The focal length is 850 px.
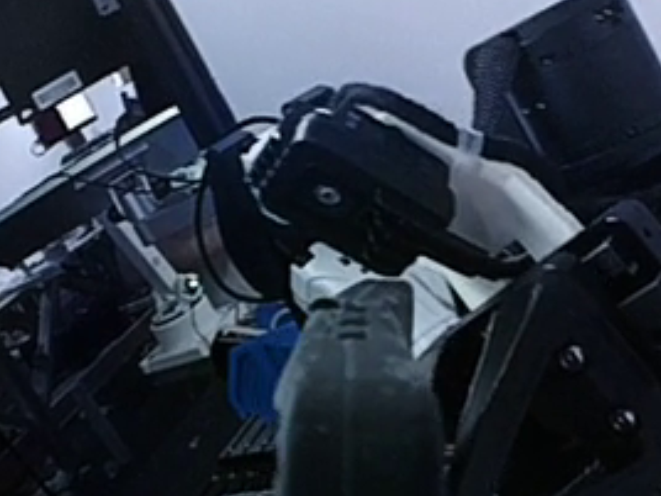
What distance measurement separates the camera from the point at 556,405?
213mm

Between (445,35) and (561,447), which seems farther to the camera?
(445,35)

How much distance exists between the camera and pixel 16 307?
3590 mm

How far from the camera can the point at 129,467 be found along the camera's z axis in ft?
10.26

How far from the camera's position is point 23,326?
11.898ft

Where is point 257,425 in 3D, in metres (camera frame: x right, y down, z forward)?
(-0.092, 0.222, 1.043)

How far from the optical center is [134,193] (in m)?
0.92

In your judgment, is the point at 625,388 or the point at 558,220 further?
the point at 558,220

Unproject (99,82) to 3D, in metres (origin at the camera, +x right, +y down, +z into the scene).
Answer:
(-0.237, -0.174, 0.846)

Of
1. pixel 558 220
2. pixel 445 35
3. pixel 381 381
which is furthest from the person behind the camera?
pixel 445 35

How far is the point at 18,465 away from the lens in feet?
10.14

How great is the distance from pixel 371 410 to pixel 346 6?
24.06 inches

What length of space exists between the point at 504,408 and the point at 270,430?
84.9cm

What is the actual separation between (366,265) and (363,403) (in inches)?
7.35

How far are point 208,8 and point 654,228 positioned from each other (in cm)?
54.4

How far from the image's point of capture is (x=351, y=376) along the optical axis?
0.06 m

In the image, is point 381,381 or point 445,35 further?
point 445,35

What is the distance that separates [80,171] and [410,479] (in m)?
0.89

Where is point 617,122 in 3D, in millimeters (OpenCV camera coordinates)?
(94, -43, 267)

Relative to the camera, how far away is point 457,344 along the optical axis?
9.39 inches

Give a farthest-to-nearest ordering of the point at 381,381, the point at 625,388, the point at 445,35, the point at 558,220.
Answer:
the point at 445,35 → the point at 558,220 → the point at 625,388 → the point at 381,381

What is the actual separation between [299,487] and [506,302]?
16.6 centimetres

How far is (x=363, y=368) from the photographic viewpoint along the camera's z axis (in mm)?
62
